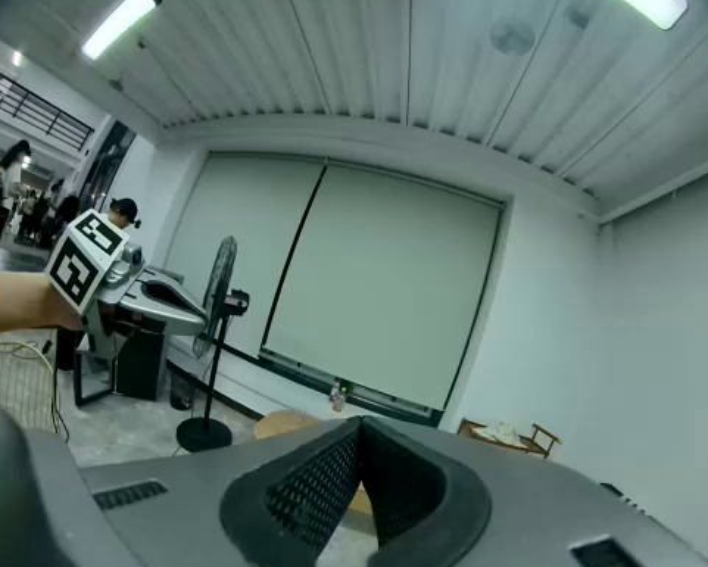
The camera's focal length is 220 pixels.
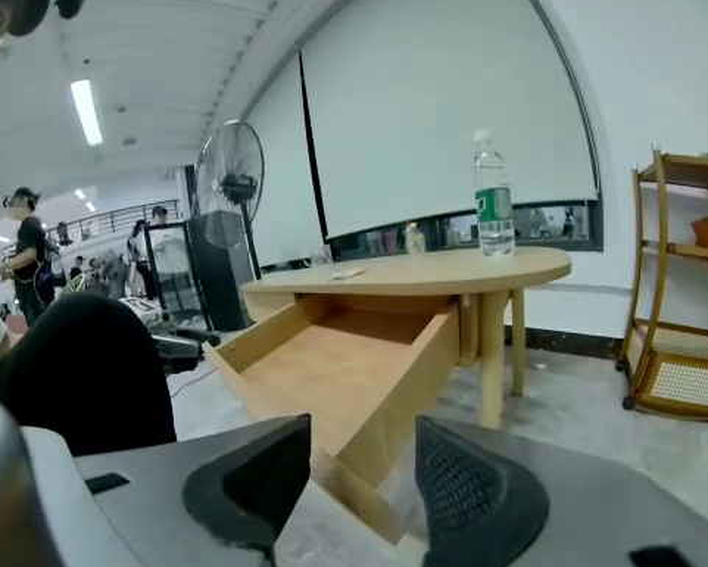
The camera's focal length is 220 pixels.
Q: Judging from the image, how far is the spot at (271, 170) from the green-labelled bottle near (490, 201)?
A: 252 centimeters
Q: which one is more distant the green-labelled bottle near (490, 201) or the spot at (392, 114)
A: The spot at (392, 114)
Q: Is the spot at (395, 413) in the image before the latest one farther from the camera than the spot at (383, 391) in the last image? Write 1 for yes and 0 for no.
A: 1
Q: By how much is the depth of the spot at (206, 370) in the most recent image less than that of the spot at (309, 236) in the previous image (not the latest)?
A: 94 centimeters
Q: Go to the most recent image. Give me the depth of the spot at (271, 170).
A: 229 centimeters
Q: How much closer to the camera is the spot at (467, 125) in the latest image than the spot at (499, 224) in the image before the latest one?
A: 86 centimeters
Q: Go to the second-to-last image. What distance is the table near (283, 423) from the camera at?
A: 116 centimeters
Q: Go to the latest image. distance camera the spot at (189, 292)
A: 181 centimeters
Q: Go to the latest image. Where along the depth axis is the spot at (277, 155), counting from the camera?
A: 215 centimeters
